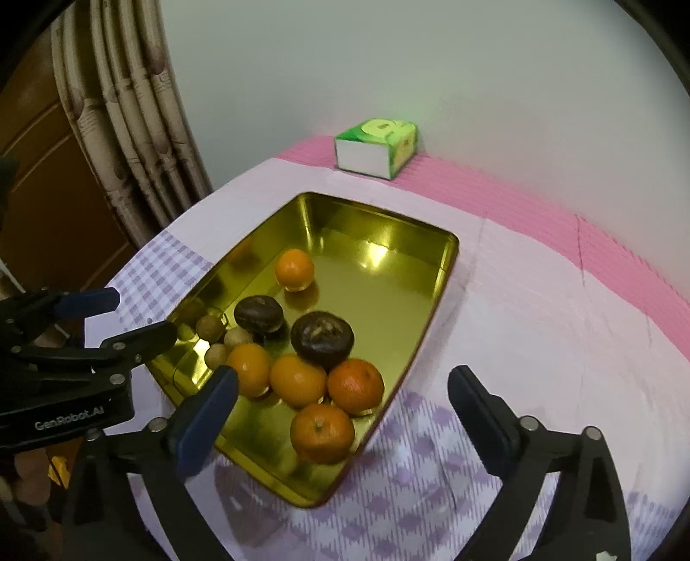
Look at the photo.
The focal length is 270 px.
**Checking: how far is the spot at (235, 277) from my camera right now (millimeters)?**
236mm

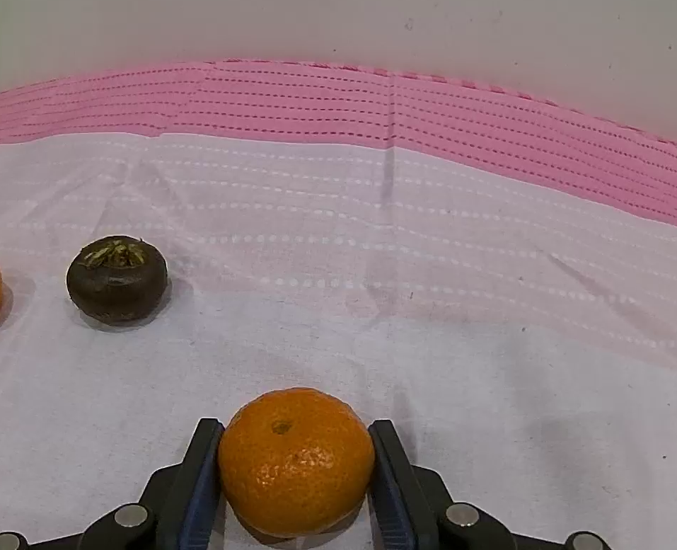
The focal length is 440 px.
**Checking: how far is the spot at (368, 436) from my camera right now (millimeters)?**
102mm

